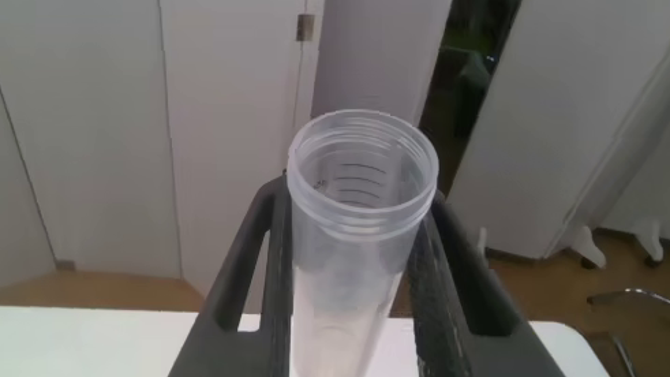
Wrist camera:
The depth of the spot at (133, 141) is 43.5 inches.
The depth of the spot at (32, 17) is 36.5 inches.
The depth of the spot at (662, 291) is 64.2 inches.
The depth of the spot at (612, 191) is 65.2 inches.
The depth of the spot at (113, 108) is 41.4 inches.
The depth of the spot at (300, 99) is 32.2 inches.
